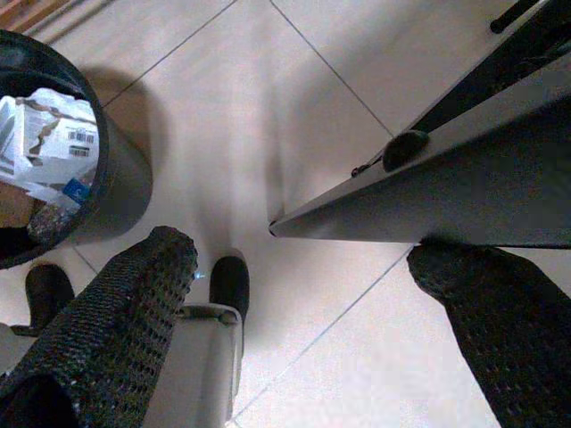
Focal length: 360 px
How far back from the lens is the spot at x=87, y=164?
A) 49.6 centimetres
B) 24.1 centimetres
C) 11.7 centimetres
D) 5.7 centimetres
A)
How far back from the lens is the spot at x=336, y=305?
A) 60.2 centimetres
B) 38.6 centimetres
A)
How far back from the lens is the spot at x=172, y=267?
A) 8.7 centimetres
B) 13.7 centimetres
A)
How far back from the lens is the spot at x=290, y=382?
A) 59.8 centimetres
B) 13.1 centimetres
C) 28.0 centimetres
A)
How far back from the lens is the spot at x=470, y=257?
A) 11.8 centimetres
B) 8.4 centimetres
B)
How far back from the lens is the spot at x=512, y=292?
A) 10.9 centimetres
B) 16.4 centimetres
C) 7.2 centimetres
C)
